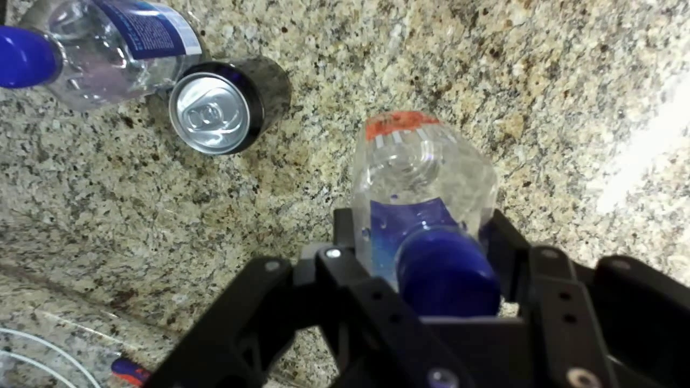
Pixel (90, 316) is 10.4cm above the counter.
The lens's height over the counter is 37.7cm.
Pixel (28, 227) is 1.7cm above the counter.
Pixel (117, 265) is 1.9cm above the counter.
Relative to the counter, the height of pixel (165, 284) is 1.8cm.
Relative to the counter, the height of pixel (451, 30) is 0.0cm.
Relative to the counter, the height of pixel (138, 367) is 11.8cm.
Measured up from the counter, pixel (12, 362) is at 11.8cm.
